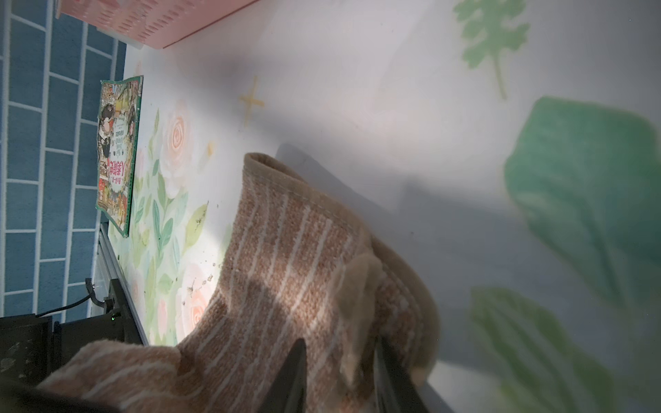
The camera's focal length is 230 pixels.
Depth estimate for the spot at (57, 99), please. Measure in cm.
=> 42.3cm
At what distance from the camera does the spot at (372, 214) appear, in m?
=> 0.101m
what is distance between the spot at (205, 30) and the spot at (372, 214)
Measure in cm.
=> 23.1cm
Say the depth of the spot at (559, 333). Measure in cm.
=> 6.4cm
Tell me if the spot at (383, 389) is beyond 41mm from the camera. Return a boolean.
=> true
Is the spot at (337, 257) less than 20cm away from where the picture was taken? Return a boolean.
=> true
